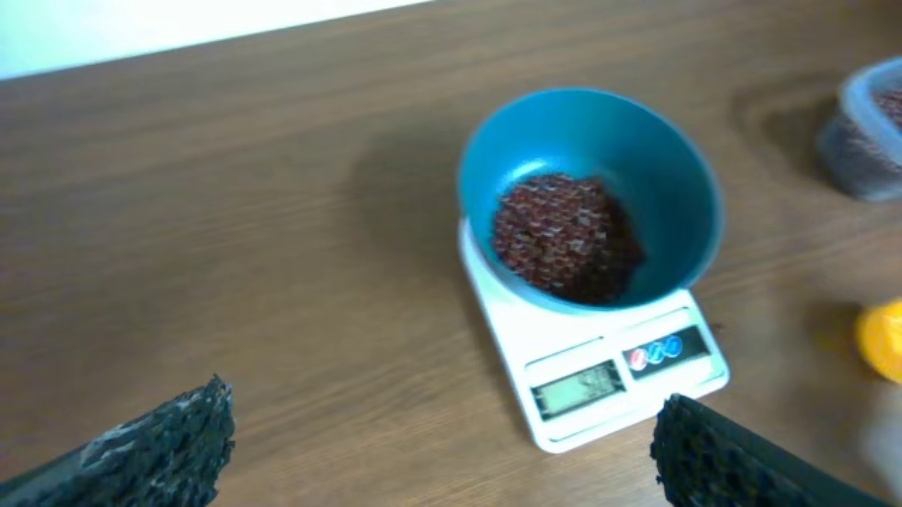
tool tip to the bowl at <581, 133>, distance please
30.9 centimeters
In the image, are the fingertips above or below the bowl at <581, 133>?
below
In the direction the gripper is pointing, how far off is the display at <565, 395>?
17.4 centimeters
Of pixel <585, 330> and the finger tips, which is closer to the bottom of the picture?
the finger tips
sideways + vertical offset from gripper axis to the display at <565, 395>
right: 8.0 centimeters, then down: 15.8 centimeters
